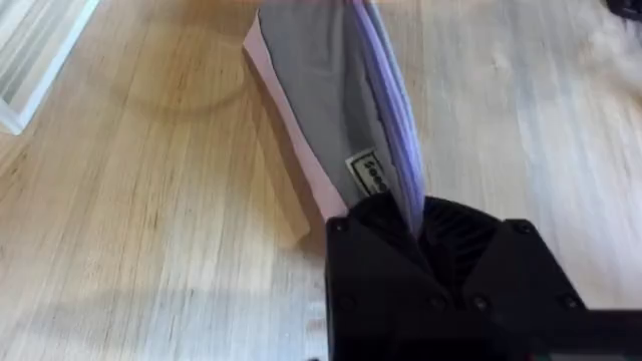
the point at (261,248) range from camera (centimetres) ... 23.7
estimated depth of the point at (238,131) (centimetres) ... 26.3
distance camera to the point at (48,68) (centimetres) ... 23.8
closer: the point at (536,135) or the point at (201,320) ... point at (201,320)
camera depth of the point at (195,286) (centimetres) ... 22.0
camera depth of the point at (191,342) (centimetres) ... 20.9
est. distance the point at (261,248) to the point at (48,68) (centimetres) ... 18.1
